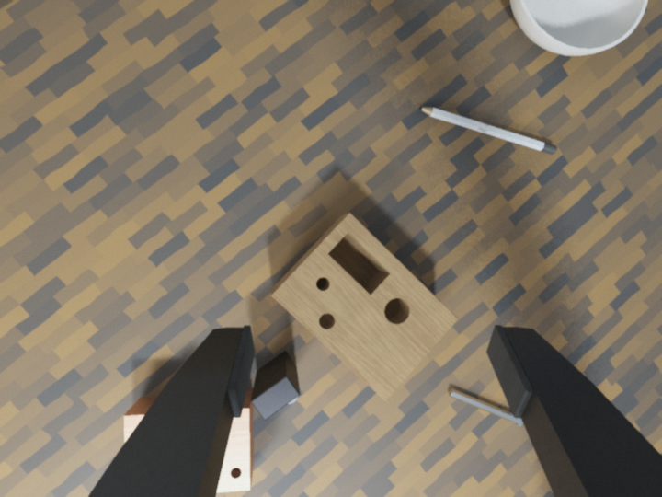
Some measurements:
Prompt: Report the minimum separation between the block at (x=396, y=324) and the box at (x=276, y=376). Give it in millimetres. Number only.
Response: 32

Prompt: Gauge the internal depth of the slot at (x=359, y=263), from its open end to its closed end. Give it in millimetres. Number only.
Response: 36

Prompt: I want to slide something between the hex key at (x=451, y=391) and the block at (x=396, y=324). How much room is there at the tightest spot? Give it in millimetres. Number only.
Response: 63

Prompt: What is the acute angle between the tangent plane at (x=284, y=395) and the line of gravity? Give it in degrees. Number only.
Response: 90

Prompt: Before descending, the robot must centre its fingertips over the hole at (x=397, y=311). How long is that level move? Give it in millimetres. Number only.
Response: 75

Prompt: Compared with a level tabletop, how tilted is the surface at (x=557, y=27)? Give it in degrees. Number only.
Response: 1

